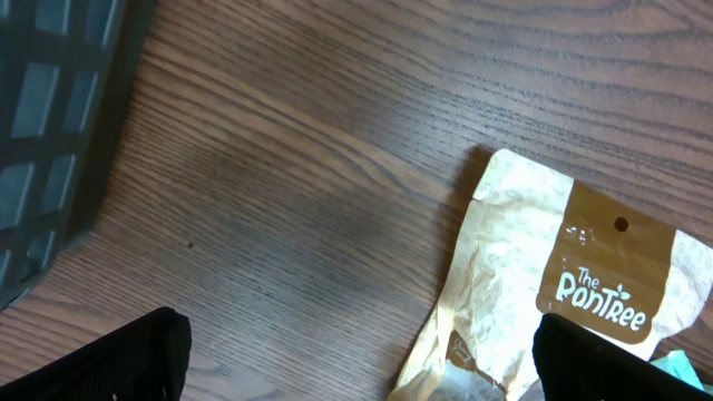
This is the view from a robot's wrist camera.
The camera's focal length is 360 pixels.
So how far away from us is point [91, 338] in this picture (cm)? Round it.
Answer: 23 centimetres
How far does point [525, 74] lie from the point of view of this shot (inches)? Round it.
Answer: 7 inches
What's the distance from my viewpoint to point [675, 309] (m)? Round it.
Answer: 0.19 metres
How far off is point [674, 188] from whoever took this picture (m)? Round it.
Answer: 0.20 metres
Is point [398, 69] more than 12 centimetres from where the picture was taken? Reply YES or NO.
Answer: YES
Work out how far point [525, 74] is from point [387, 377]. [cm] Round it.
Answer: 19 centimetres
